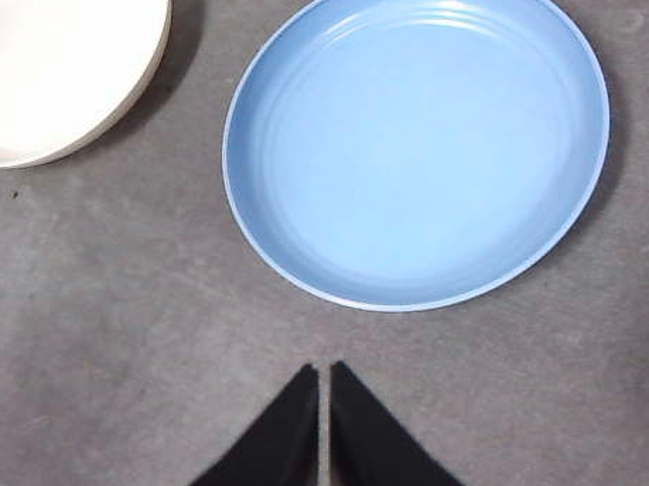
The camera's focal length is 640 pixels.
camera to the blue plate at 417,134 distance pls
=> Approx. 352 millimeters
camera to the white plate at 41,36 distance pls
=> Approx. 450 millimeters
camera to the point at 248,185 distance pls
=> Approx. 355 millimeters
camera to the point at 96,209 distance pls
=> Approx. 398 millimeters
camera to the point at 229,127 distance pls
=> Approx. 359 millimeters
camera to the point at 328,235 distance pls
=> Approx. 346 millimeters
